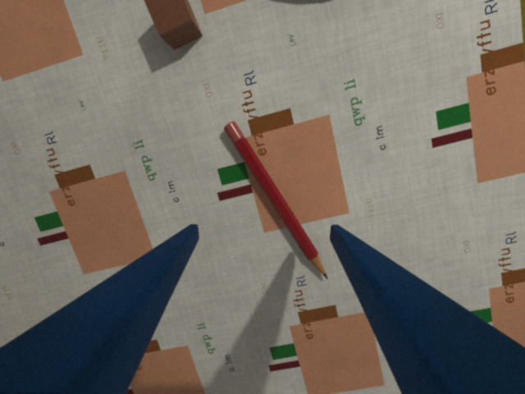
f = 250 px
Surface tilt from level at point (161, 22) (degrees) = 0
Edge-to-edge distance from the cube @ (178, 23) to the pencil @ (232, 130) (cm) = 5.7
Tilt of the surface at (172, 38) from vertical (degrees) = 0
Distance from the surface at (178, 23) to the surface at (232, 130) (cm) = 6.6
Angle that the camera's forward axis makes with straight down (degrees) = 12
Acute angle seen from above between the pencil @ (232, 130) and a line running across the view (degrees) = 57
